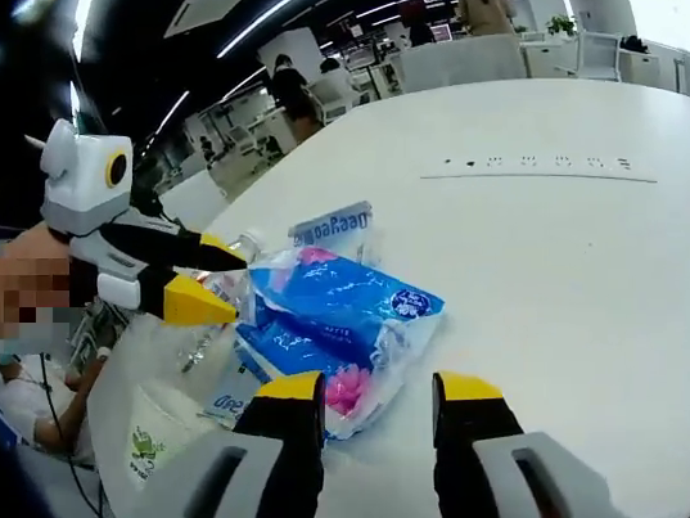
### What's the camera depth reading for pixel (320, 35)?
approximately 426.6 cm

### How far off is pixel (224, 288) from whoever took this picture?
approximately 24.6 cm

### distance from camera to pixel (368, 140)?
approximately 50.4 cm

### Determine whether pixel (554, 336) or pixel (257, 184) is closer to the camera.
pixel (554, 336)

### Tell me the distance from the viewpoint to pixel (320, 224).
approximately 26.7 cm

